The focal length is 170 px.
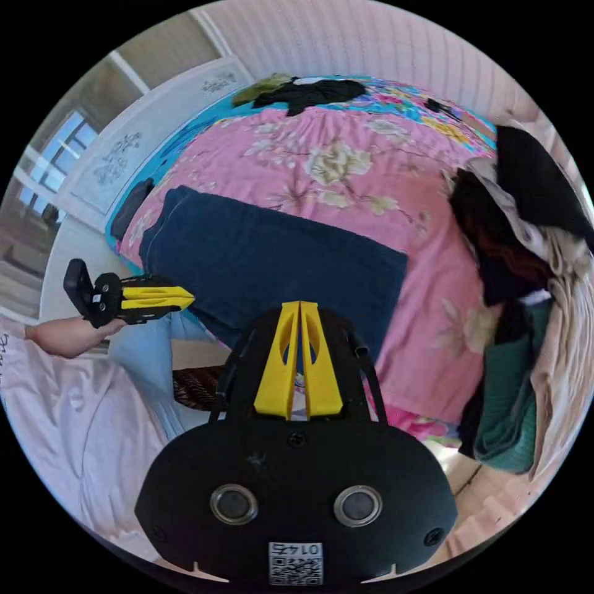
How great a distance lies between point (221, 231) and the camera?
32.7 cm

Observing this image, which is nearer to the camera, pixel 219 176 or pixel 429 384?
pixel 429 384

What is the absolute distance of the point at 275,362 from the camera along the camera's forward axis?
7.6 centimetres

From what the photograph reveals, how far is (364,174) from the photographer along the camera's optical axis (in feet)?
1.008

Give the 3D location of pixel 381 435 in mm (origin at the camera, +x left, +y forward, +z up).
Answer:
(-27, 43, -43)

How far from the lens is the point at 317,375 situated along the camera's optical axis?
7.0 cm

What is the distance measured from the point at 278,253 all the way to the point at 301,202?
0.136 m

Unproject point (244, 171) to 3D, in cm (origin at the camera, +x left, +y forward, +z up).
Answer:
(15.2, 38.5, 36.5)

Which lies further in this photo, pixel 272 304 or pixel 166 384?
pixel 166 384

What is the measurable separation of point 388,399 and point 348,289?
18.5 centimetres

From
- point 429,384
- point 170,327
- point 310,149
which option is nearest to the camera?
point 429,384

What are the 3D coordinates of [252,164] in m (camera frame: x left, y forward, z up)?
(0.131, 0.387, 0.394)

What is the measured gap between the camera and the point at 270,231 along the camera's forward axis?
30.3cm

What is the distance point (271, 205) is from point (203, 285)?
0.219 metres

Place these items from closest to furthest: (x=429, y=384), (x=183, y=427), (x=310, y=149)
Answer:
(x=429, y=384), (x=183, y=427), (x=310, y=149)

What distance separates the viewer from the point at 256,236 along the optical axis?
0.306 m

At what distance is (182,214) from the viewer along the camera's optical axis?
1.192ft

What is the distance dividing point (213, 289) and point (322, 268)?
20.2cm

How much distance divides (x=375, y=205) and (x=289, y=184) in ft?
0.652

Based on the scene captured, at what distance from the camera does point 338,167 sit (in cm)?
32.6

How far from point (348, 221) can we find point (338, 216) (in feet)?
0.075

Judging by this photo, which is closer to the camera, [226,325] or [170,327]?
[226,325]

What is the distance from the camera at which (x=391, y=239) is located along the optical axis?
265mm
